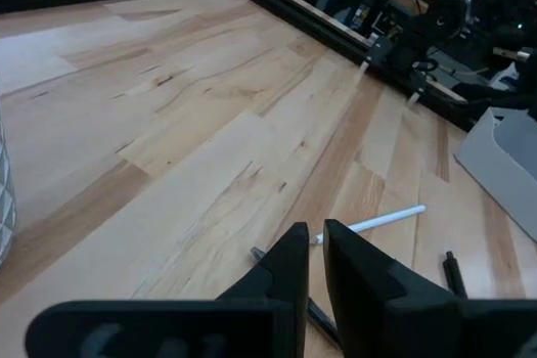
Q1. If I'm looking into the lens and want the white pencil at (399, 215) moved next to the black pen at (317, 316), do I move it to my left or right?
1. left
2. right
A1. 2. right

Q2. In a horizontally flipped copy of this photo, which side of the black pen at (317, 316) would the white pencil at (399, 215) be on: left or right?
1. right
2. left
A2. 2. left

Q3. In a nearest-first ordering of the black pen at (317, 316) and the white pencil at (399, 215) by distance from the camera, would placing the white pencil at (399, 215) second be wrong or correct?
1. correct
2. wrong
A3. 1. correct

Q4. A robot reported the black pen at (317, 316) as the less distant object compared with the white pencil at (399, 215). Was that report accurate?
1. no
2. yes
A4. 2. yes

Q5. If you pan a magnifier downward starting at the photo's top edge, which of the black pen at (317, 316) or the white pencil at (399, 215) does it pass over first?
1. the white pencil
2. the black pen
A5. 1. the white pencil

